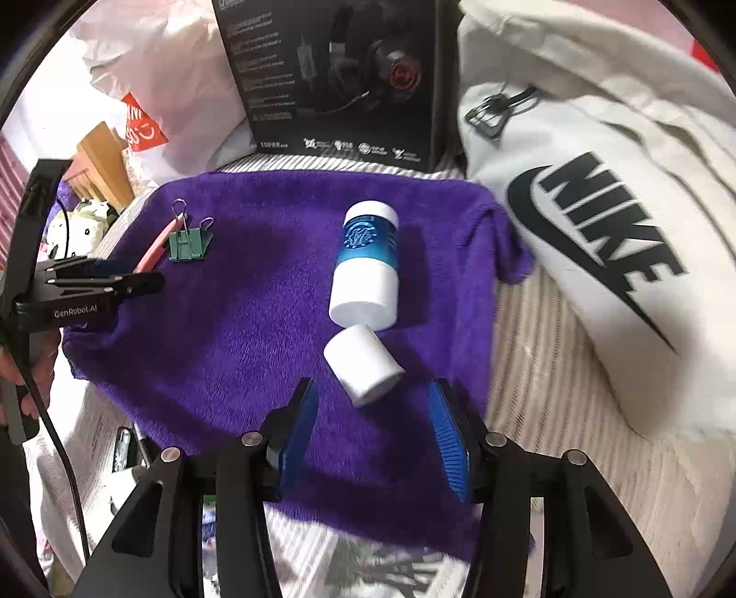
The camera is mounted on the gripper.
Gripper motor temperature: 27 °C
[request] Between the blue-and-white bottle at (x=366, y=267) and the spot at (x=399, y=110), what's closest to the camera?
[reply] The blue-and-white bottle at (x=366, y=267).
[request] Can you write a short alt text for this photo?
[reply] Black gripper jaws with blue pads reach toward white containers on a purple cloth, with a Nike bag and a black box nearby.
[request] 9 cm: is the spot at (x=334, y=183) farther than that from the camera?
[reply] Yes.
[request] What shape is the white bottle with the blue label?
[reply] It is roughly cylindrical.
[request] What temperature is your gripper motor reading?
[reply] My gripper motor is reading 27 °C.
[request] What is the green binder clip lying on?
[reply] The purple cloth.
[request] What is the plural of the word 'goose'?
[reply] The plural of 'goose' is 'geese'.
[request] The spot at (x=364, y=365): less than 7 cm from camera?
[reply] No.
